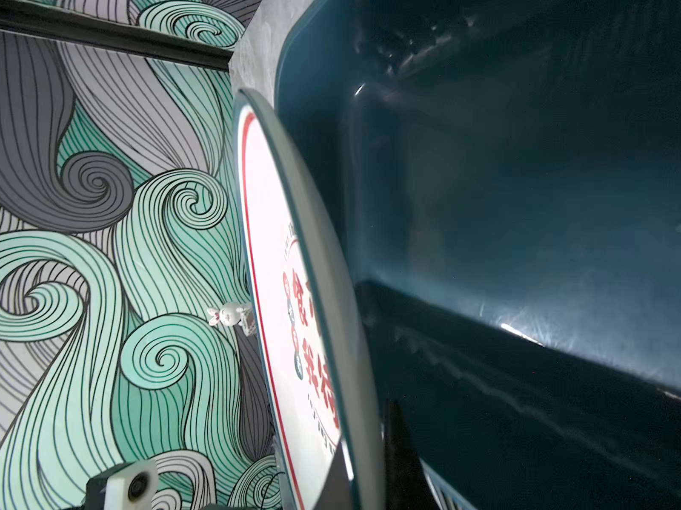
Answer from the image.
### Range to point 548,417 in cm?
15.1cm

### Tell me the distance from the camera to point 118,377. Answer in cm.
59.8cm

### How far apart are point 118,377 and point 523,474 in real space, point to point in cm?
69.3cm

### What's the length of the vector from point 351,89 to point 348,132 in cm?
3.4cm

